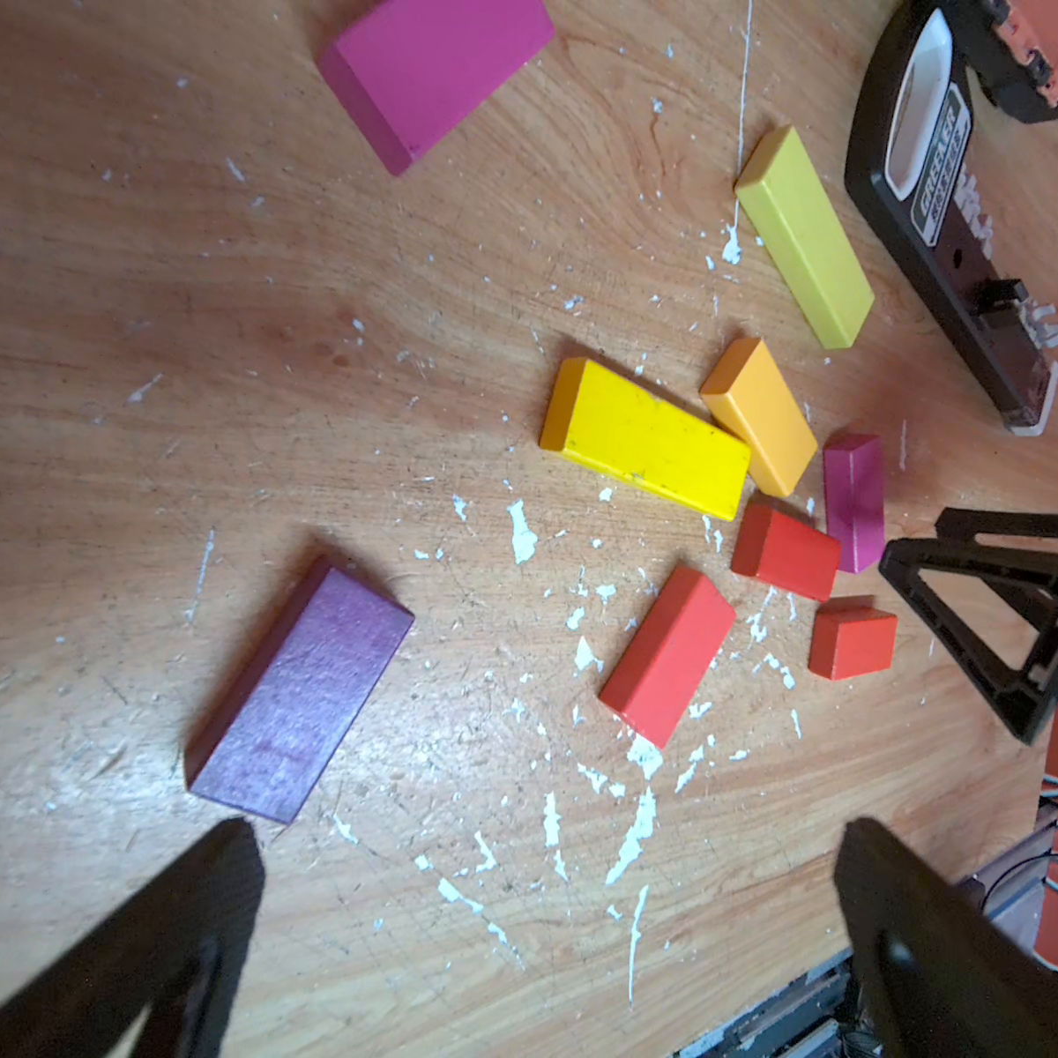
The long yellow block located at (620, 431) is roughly 0.030 metres across.
